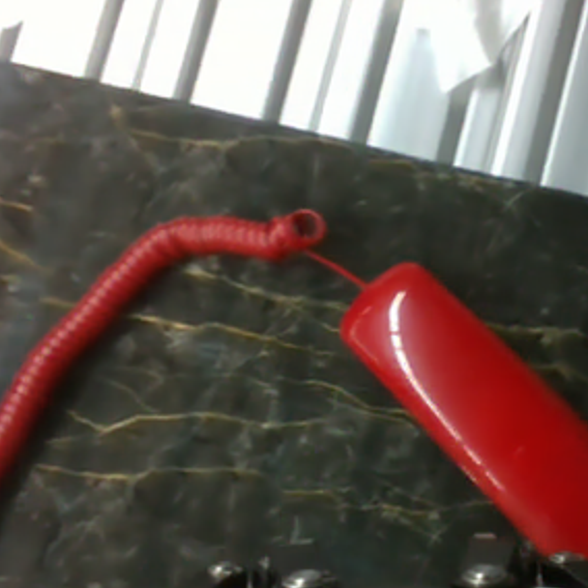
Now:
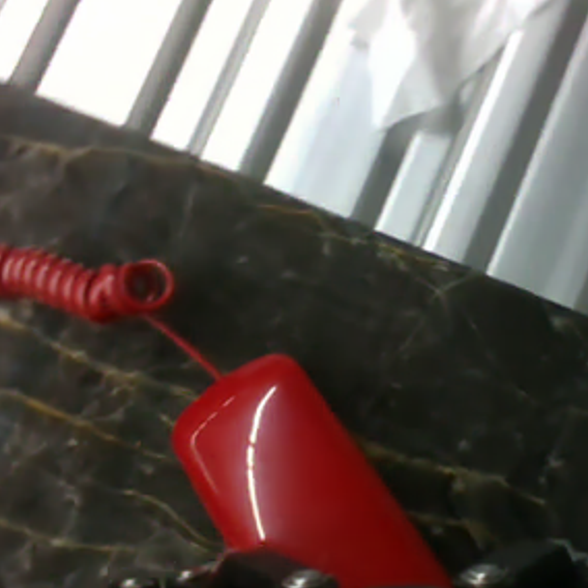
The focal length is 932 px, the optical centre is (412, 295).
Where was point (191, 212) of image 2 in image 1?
[319, 174]
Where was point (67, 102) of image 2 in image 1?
[214, 107]
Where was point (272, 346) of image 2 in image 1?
[396, 260]
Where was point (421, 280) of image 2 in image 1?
[495, 197]
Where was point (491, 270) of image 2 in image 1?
[544, 180]
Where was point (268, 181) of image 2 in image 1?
[370, 143]
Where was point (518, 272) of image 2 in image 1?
[565, 179]
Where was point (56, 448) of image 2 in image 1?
[253, 358]
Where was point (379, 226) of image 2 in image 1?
[457, 163]
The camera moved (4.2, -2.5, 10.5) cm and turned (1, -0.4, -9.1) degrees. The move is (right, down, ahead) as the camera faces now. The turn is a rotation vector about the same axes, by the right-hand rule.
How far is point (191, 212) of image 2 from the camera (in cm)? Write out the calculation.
In image 1: (319, 174)
Lens distortion: small
Without the rotation = (319, 174) rotated by (-1, 0.4, 9.1) degrees = (345, 178)
Parallax in x = 345 − 191 = 154 px
Pixels from centre = 345 − 412 = -67 px
Depth = (focal length × move right − pixels from centre × move ahead) ÷ parallax = (932 × 4.2 − (-67) × 10.5) ÷ 154 = (3914.4 − (-703.5)) ÷ 154 = 4617.9 ÷ 154 = 30.0 cm
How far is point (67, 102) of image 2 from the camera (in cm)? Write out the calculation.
In image 1: (214, 107)
Lens distortion: small
Without the rotation = (214, 107) rotated by (-1, 0.4, 9.1) degrees = (252, 96)
Parallax in x = 252 − 67 = 185 px
Pixels from centre = 252 − 412 = -160 px
Depth = (focal length × move right − pixels from centre × move ahead) ÷ parallax = (932 × 4.2 − (-160) × 10.5) ÷ 185 = (3914.4 − (-1680)) ÷ 185 = 5594.4 ÷ 185 = 30.2 cm
